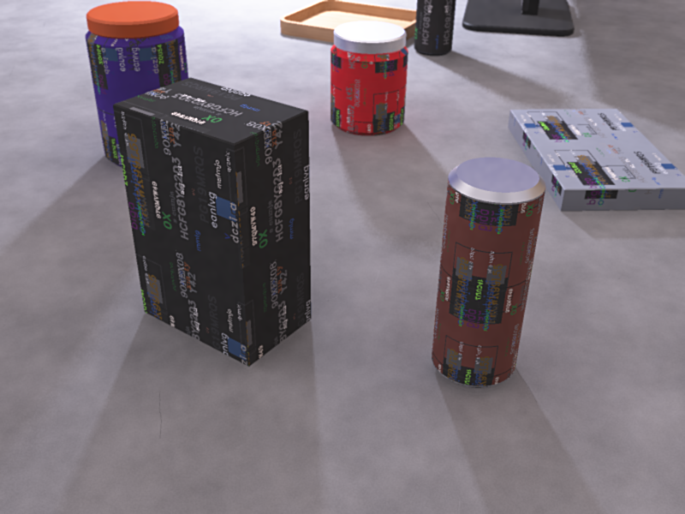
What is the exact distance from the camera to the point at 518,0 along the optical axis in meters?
1.296

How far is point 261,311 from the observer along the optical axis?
1.547ft

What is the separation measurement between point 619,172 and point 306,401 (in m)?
0.391

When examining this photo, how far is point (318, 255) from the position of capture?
0.597 metres

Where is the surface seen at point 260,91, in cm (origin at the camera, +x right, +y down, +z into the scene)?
(-9.9, -20.1, 92.0)

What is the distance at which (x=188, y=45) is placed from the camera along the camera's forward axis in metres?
1.079

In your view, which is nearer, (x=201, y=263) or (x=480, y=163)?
(x=480, y=163)

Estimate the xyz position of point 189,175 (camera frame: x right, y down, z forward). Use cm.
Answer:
(-8.7, -4.7, 43.4)

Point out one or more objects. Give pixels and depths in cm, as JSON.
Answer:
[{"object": "jar", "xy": [368, 78], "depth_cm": 76.6}, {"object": "can", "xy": [485, 269], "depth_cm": 41.7}]

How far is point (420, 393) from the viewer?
462 mm

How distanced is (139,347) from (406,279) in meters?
0.199

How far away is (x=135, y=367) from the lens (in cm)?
47.9

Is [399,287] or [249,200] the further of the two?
[399,287]

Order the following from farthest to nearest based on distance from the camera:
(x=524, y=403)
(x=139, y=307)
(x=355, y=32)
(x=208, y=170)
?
(x=355, y=32), (x=139, y=307), (x=524, y=403), (x=208, y=170)

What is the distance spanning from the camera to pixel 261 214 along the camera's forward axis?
1.443ft

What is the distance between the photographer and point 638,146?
2.414 ft

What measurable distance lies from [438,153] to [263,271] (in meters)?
0.359

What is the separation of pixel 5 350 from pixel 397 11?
89.2 cm
